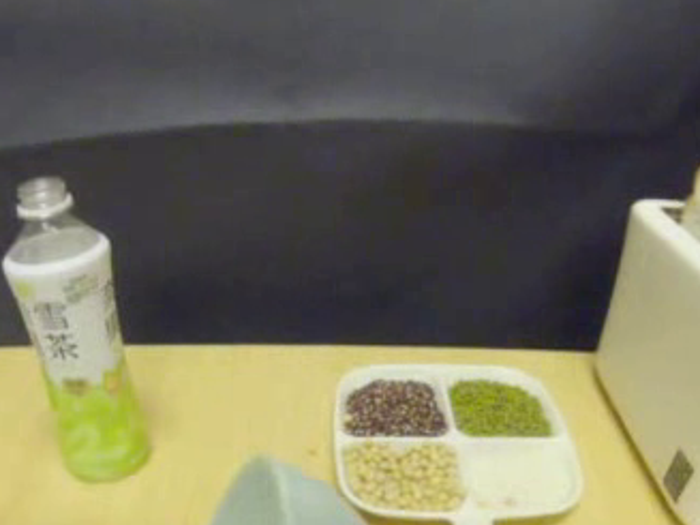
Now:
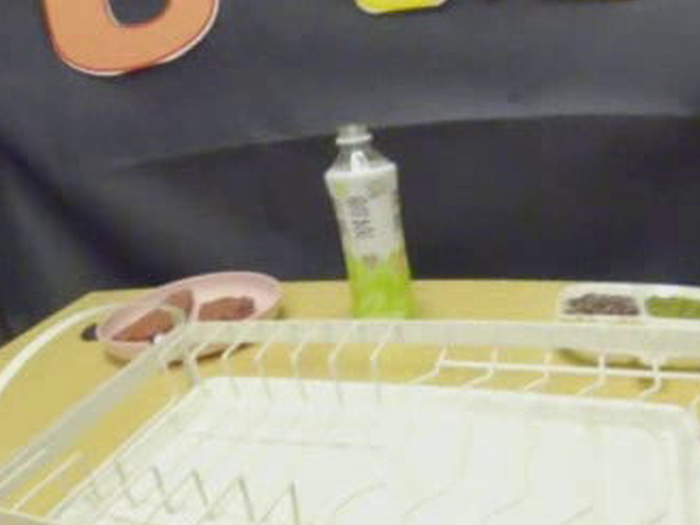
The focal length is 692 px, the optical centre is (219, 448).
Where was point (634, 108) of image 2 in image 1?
[451, 111]
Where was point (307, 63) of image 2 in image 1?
[9, 51]
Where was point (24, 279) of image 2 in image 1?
out of view
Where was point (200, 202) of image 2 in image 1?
out of view
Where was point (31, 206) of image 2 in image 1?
out of view
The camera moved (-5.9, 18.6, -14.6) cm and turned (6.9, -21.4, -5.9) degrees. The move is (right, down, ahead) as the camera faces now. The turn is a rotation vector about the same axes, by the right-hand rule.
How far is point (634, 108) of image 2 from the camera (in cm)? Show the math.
Match in image 1: (451, 111)
Lens distortion: too large to triangulate
Depth by eye: about 55.1 cm
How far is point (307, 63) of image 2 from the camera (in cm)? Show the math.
Match in image 1: (9, 51)
Lens distortion: too large to triangulate
Depth by eye: about 69.5 cm
